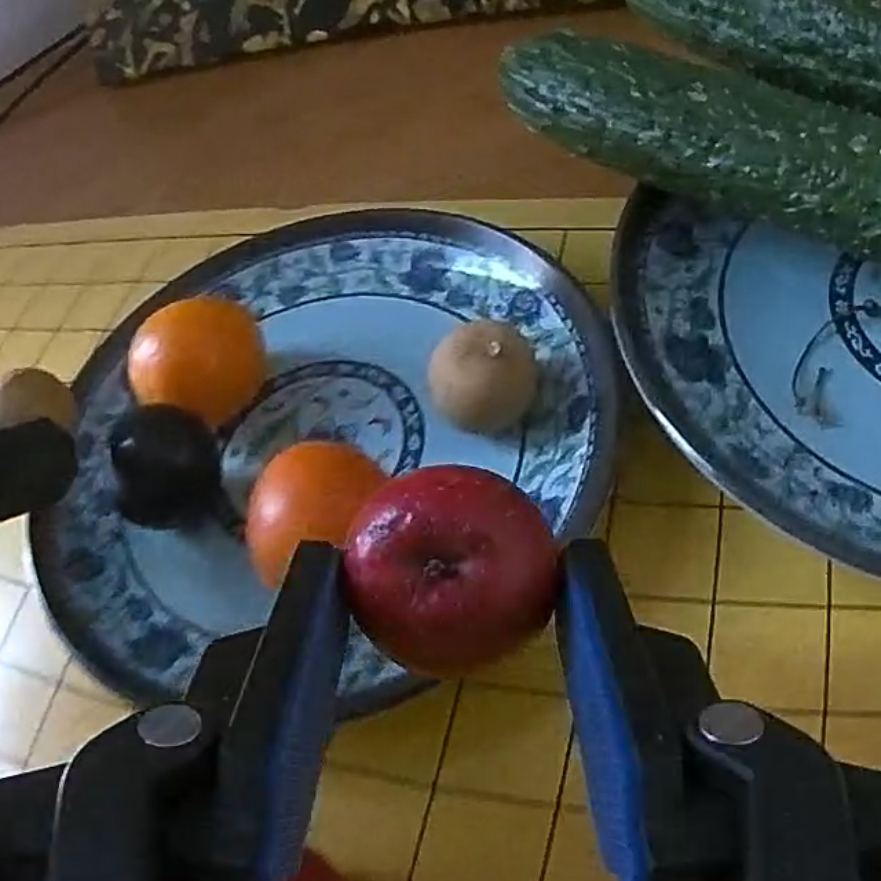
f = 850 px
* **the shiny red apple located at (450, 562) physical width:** 2.8cm
